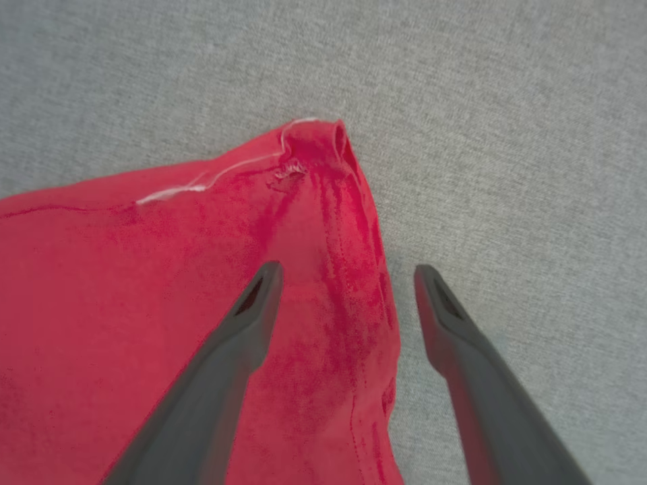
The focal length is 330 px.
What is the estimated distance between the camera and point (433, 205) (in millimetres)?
129

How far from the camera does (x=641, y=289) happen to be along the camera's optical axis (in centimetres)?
13.5

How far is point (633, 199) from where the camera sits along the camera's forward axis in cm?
13.0

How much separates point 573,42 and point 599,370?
0.453 ft

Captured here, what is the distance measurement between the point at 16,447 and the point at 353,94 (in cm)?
20.5

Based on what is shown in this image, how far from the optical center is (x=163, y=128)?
0.122 metres

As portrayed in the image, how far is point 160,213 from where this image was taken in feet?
0.421

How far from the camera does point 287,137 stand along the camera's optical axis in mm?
122

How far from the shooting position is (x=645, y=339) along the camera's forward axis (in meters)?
0.138

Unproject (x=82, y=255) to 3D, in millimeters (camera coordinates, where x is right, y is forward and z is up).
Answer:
(-94, 130, -5)

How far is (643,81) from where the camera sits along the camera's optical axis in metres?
0.124

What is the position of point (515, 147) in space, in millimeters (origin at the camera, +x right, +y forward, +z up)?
(75, 127, 37)

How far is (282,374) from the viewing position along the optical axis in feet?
0.453

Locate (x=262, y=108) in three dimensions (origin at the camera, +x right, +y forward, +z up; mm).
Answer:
(-22, 122, 49)

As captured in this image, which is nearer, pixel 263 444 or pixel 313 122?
pixel 313 122

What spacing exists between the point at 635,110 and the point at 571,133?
29mm

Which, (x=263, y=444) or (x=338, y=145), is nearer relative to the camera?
(x=338, y=145)

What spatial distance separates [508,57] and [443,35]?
1.06 inches

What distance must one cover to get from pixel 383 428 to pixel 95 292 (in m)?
0.131

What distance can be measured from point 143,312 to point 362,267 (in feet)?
0.293
